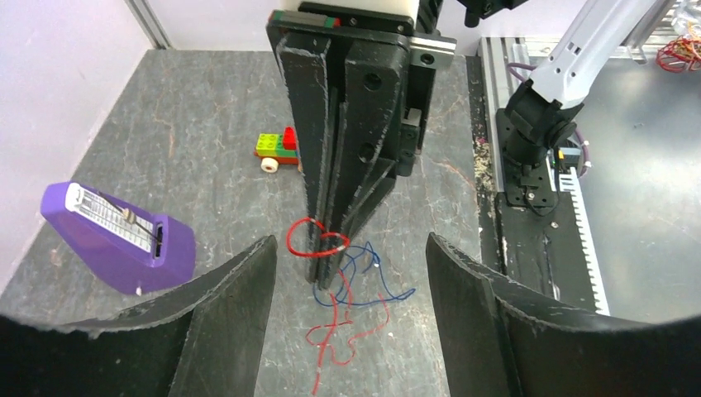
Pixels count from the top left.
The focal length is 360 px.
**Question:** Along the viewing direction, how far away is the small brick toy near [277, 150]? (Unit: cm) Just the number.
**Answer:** 57.9

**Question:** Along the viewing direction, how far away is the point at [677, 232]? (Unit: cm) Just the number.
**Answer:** 51.6

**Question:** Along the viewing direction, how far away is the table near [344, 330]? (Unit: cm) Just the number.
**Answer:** 47.7

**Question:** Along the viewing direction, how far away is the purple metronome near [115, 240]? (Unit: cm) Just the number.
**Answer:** 41.8

